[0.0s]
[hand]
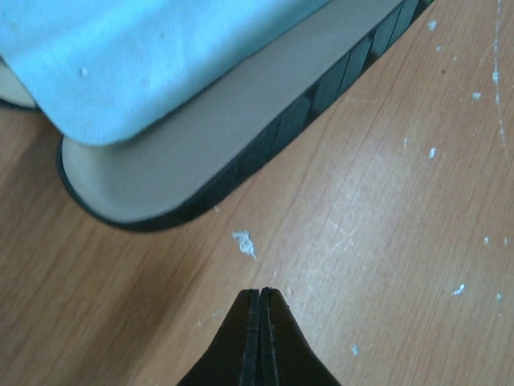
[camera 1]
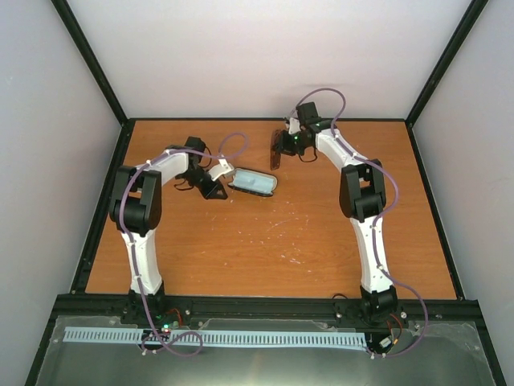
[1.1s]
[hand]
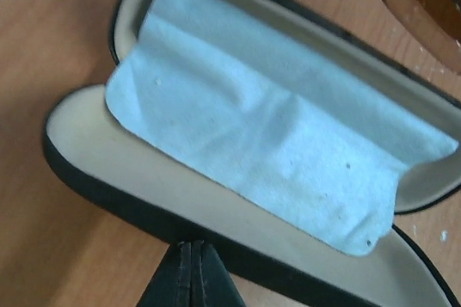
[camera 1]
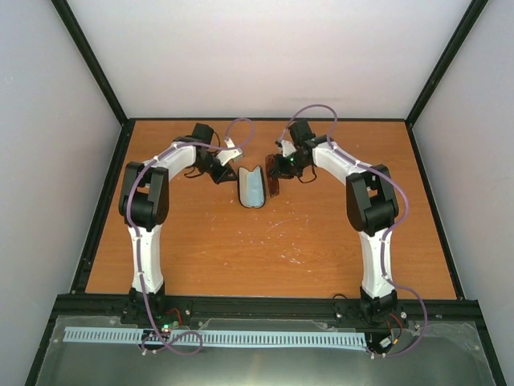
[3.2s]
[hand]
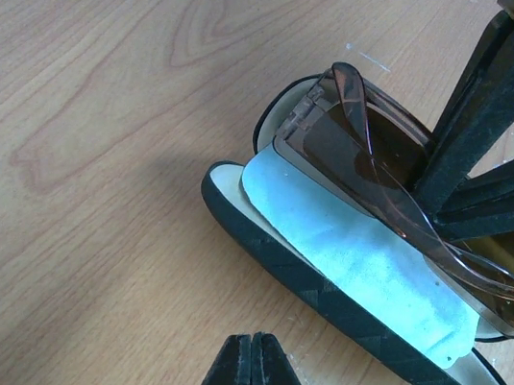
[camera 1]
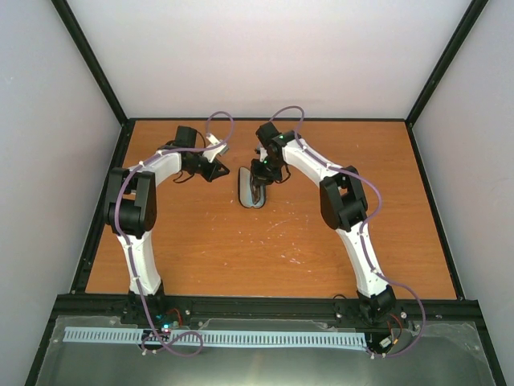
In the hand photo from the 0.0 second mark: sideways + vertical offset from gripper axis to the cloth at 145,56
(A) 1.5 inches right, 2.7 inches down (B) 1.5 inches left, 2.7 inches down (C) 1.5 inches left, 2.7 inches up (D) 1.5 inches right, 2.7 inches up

C

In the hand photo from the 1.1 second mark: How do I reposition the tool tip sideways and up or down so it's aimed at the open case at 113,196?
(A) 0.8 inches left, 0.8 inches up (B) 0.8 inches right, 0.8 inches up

A

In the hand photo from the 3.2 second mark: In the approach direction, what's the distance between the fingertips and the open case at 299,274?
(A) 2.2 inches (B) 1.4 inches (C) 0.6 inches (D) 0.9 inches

B

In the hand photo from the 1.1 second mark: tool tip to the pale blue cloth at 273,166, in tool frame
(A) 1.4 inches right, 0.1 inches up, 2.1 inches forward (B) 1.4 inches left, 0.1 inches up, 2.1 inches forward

A

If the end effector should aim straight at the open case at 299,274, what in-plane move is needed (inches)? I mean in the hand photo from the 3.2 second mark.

0.7 inches right, 0.1 inches up

